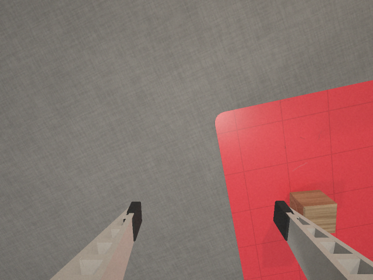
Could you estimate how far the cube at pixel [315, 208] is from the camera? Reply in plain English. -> 22.2cm.
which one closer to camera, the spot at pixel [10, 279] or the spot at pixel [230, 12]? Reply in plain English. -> The spot at pixel [230, 12] is closer to the camera.
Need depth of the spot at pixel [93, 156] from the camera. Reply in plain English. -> Maybe 24.5cm.
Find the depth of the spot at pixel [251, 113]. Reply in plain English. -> 23.3cm from the camera.
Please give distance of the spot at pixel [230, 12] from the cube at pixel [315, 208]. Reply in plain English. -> Close to 20.7cm.
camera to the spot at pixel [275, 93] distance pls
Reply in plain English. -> Its depth is about 22.9cm.
